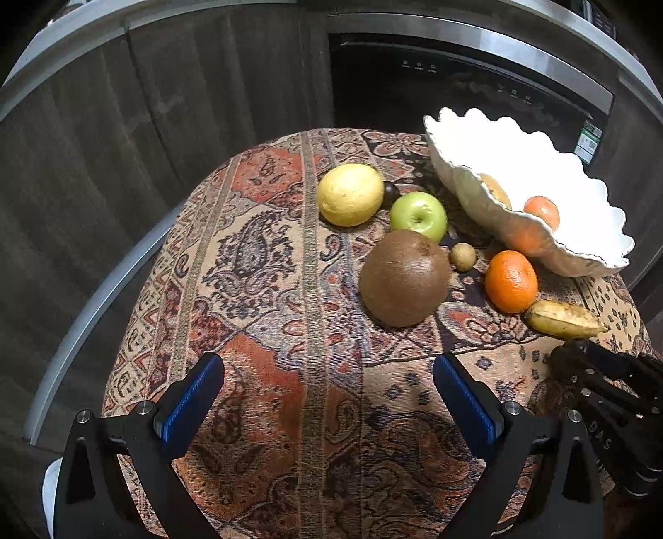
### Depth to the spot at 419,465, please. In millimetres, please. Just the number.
113

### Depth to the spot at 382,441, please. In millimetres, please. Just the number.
125

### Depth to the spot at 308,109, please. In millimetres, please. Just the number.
511

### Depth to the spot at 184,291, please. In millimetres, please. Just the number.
194

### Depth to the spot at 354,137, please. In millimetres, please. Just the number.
339

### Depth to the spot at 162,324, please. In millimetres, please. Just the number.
177

